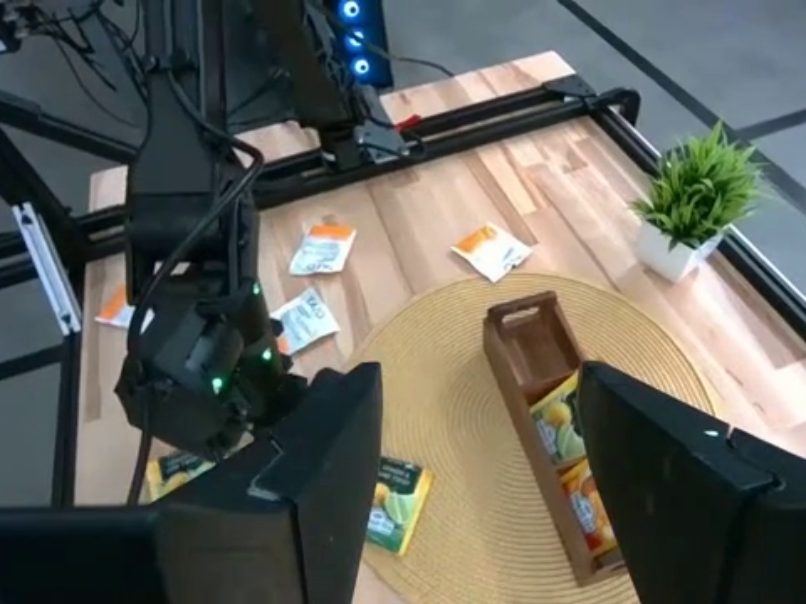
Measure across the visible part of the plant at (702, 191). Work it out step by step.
True span: about 8.9 cm
Edge pixels: (674, 151), (726, 226)
Apparent span = sqrt((726 - 674)^2 + (226 - 151)^2) = 91 px
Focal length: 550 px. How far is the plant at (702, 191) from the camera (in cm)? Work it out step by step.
Distance from the camera = focal length * true span / apparent span = 550 * 8.9 / 91 = 53.8 cm
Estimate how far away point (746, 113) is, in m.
2.146
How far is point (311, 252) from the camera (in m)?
0.672
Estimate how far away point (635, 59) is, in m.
2.434
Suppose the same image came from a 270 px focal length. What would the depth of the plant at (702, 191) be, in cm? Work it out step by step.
Distance from the camera = focal length * true span / apparent span = 270 * 8.9 / 91 = 26.4 cm
